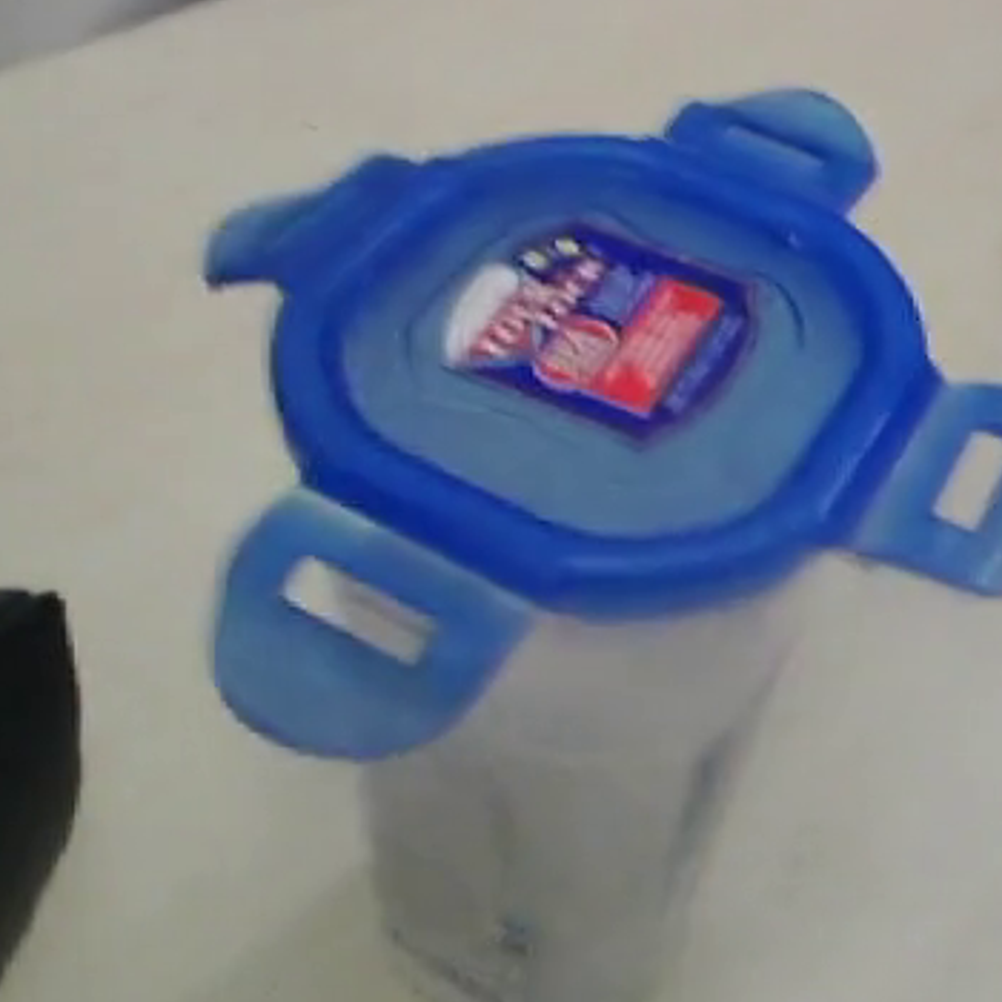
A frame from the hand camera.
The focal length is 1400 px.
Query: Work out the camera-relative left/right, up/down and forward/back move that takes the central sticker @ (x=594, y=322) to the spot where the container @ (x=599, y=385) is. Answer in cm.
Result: 0.1 cm to the right; 0.8 cm down; 0.8 cm back
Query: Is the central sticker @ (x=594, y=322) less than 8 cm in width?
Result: Yes
